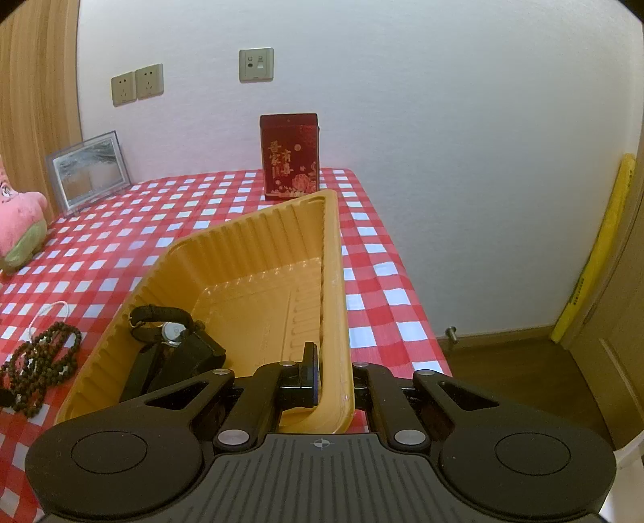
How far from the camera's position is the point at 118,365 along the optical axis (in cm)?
17.7

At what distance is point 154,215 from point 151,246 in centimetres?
13.7

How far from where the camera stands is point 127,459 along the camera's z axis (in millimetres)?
43

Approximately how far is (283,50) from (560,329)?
1.641 m

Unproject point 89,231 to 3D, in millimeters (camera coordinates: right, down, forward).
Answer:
(-479, -97, 483)

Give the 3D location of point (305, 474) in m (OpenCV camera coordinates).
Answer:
(-0.003, 0.035, 0.047)

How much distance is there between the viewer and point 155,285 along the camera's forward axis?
244 mm

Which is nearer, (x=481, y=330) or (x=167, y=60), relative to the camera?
(x=167, y=60)

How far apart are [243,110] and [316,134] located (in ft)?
0.978

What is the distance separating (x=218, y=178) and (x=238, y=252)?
1.521 feet

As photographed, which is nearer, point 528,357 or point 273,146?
point 273,146

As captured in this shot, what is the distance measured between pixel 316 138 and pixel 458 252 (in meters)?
0.657

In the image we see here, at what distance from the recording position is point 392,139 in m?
0.716

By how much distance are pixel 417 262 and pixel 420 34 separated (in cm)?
69.3

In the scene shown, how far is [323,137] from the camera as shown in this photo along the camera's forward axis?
0.706 m

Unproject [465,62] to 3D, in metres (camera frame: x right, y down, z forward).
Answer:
(0.383, -0.576, 0.577)

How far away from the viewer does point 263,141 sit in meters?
0.494

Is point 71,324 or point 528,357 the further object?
point 528,357

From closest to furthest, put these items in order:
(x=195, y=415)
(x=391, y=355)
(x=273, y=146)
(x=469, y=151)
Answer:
(x=195, y=415) < (x=391, y=355) < (x=273, y=146) < (x=469, y=151)

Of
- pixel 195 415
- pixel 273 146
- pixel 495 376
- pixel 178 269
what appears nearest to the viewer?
pixel 195 415

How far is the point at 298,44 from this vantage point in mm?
558

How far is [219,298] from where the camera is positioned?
0.293 meters

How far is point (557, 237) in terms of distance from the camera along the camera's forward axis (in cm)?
90.8
